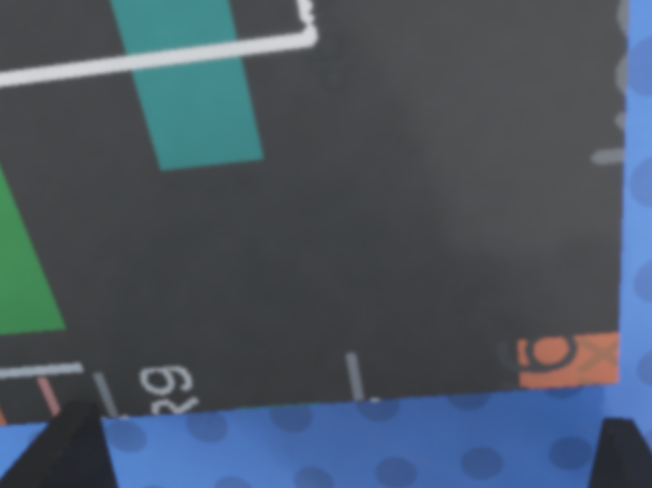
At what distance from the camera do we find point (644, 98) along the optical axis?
0.087 meters

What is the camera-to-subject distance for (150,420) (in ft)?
0.402

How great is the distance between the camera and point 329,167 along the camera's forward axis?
88mm

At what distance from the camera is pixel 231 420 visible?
12.0 centimetres

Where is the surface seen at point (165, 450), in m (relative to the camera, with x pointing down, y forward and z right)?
(0.040, 0.125, -0.031)

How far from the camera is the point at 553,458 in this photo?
112mm

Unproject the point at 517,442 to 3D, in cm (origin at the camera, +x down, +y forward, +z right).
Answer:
(3.6, 11.2, 3.5)

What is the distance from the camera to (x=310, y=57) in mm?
83

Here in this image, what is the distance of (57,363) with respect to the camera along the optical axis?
0.108 meters

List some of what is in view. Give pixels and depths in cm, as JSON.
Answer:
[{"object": "book", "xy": [248, 158], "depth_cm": 9.0}]

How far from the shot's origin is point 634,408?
10.5 cm
